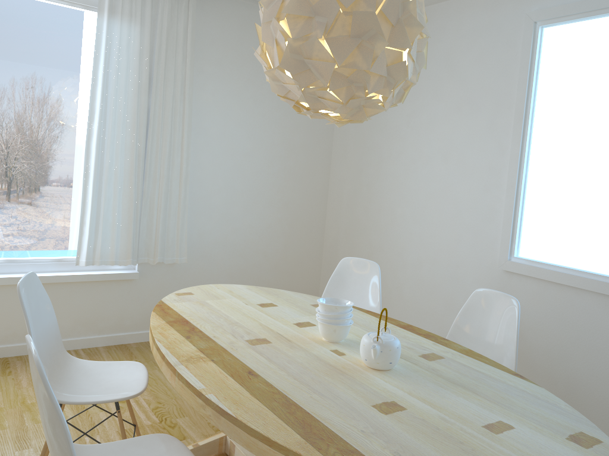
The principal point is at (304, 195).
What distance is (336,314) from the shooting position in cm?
208

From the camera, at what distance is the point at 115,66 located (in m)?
3.62

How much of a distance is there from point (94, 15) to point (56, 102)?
666 mm

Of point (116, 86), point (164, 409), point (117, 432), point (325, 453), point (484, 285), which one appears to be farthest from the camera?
point (116, 86)

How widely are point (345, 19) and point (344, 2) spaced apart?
0.05 meters

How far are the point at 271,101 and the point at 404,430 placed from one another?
3.36 meters

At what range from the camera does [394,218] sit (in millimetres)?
4116

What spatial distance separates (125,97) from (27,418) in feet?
6.83

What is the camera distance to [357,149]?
14.9 feet

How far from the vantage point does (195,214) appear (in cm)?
413

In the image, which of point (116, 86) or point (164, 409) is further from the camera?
point (116, 86)

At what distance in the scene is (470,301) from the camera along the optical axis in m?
2.66

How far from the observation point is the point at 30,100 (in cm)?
350

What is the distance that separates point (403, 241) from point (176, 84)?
2.07m

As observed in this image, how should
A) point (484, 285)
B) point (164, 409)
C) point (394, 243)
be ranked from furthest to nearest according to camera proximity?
point (394, 243)
point (484, 285)
point (164, 409)

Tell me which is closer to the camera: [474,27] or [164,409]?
[164,409]

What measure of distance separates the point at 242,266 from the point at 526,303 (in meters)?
2.23

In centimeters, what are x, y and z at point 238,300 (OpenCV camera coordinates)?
(-33, 53, 263)

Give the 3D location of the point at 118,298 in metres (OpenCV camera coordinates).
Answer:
(-1.36, 0.76, 3.85)

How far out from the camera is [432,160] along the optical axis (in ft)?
12.5

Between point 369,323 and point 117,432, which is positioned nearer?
point 369,323

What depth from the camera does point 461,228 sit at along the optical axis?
3577mm

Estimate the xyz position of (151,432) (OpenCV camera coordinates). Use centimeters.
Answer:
(-78, 122, 269)
